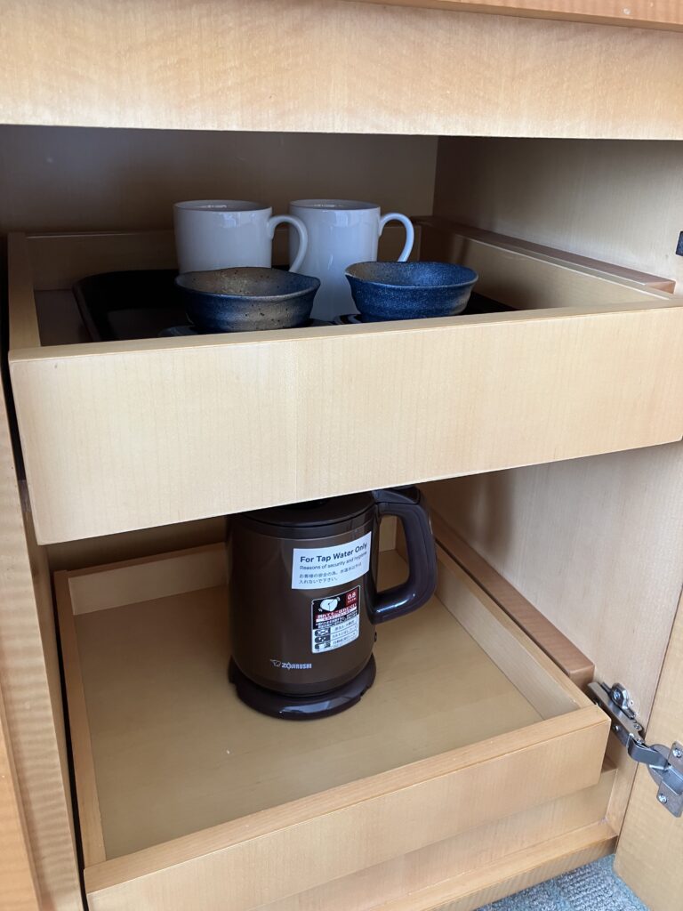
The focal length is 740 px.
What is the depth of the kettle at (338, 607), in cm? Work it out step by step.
Endpoints: (332, 498), (332, 715)
True size ≈ 20.4 cm
Apparent size = 715 − 498 = 217 px
Distance = focal length × true size / apparent size = 740 × 20.4 / 217 = 69.6 cm
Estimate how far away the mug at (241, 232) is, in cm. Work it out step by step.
Endpoints: (174, 237), (307, 235)
True size ≈ 10.4 cm
Apparent size = √((307 − 174)² + (237 − 235)²) = 133 px
Distance = focal length × true size / apparent size = 740 × 10.4 / 133 = 57.9 cm
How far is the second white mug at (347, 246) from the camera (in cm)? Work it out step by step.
Endpoints: (408, 218), (313, 318)
True size ≈ 11.6 cm
Apparent size = √((408 − 313)² + (318 − 218)²) = 138 px
Distance = focal length × true size / apparent size = 740 × 11.6 / 138 = 62.2 cm
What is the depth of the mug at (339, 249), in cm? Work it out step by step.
Endpoints: (408, 218), (313, 318)
True size ≈ 11.6 cm
Apparent size = √((408 − 313)² + (318 − 218)²) = 138 px
Distance = focal length × true size / apparent size = 740 × 11.6 / 138 = 62.2 cm
